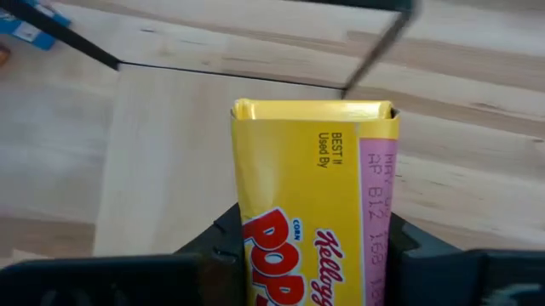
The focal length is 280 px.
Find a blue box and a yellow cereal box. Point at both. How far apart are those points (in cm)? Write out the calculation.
Blue box: pixel (20, 29), depth: about 26.4 cm
Yellow cereal box: pixel (315, 147), depth: about 6.1 cm
Difference across the image: about 28.3 cm
Depth difference = 26.4 - 6.1 = 20.3 cm
Distance = sqrt(difference across the image^2 + depth difference^2) = sqrt(28.3^2 + 20.3^2) = 34.8 cm
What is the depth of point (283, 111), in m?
0.063
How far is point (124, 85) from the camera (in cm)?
24.7
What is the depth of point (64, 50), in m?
0.295
